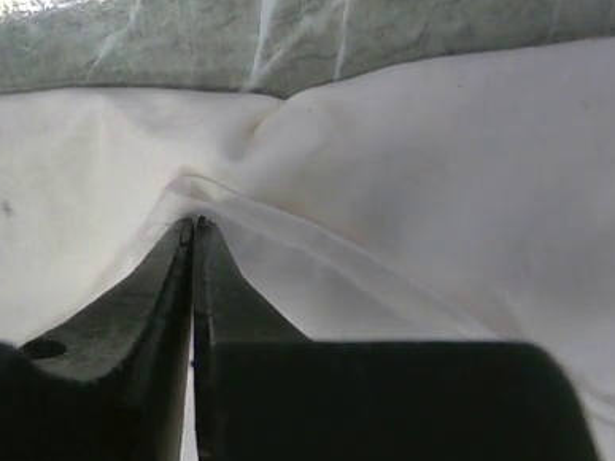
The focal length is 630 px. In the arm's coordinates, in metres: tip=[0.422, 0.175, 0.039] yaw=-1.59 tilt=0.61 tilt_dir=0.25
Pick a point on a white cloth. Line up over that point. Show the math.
White cloth: pixel (518, 194)
Spot straight below the gripper: (211, 207)
Offset right in the picture ≈ 0.075 m
Offset up in the picture ≈ 0.011 m
Picture right, in the arm's axes = (cos(yaw), sin(yaw)) = (cos(-1.59), sin(-1.59)) = (-0.019, -1.000)
Picture up, in the arm's axes = (-sin(yaw), cos(yaw)) = (1.000, -0.019)
Move = offset right · picture right + offset up · picture up = 0.075 · (-0.019, -1.000) + 0.011 · (1.000, -0.019) = (0.010, -0.075) m
Goal = tip + move = (0.422, 0.175) + (0.010, -0.075) = (0.432, 0.100) m
Distance to move = √(0.010² + (-0.075)²) = 0.076 m
Lined up before the move (within 0.02 m)? 0.076 ≥ 0.02, so no
